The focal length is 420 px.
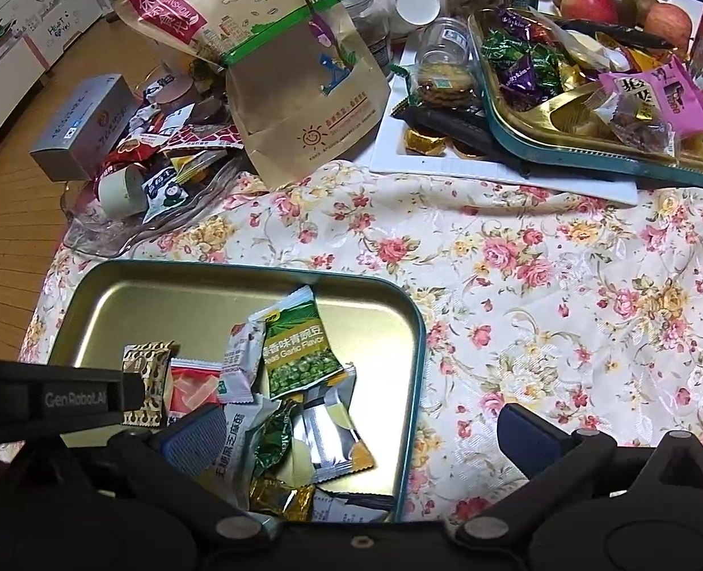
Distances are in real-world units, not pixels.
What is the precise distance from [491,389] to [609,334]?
95mm

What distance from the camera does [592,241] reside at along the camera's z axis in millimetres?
288

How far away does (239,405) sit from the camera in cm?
26.6

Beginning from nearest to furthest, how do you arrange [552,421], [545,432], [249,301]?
[545,432], [552,421], [249,301]

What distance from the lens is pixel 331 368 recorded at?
0.274m

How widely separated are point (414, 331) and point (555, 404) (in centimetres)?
10.6

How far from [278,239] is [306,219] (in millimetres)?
28

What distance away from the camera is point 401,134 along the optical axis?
35.5 centimetres

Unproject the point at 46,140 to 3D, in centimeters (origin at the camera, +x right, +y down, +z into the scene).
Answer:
(-33.7, -16.3, 35.9)

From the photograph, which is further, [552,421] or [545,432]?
[552,421]

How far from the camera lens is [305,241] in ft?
1.093

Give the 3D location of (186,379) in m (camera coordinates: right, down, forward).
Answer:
(-0.120, 0.067, 0.287)

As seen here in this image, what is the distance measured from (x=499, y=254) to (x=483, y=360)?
3.28 inches

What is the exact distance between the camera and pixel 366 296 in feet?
0.969

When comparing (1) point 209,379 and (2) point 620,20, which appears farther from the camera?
(2) point 620,20

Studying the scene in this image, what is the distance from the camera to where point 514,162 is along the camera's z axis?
1.005 feet

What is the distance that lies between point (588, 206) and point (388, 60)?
0.813ft

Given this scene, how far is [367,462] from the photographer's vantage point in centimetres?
23.8

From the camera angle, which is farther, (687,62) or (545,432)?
(687,62)

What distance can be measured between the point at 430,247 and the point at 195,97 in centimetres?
31.4

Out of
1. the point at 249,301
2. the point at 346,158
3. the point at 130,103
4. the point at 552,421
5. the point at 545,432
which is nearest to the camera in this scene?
the point at 545,432

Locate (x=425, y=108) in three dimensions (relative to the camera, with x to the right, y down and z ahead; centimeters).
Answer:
(6.4, -15.6, 34.7)

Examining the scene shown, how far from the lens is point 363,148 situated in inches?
14.32
